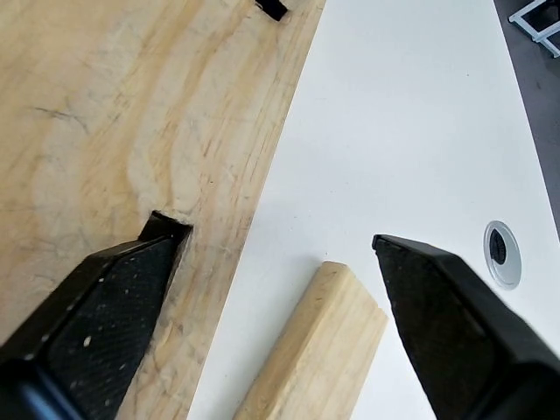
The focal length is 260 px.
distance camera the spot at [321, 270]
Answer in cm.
From the lens, the spot at [321, 270] is about 13.3 cm away.

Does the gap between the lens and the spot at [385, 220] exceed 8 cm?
Yep.

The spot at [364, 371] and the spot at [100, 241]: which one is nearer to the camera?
Comparing how far the spot at [364, 371] and the spot at [100, 241] are from the camera, the nearer is the spot at [100, 241].

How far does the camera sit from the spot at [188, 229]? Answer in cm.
From the viewpoint of this photo, the spot at [188, 229] is 10.5 cm away.

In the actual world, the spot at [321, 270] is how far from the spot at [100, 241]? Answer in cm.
Between the spot at [321, 270] and the spot at [100, 241], the distance is 9.4 cm.

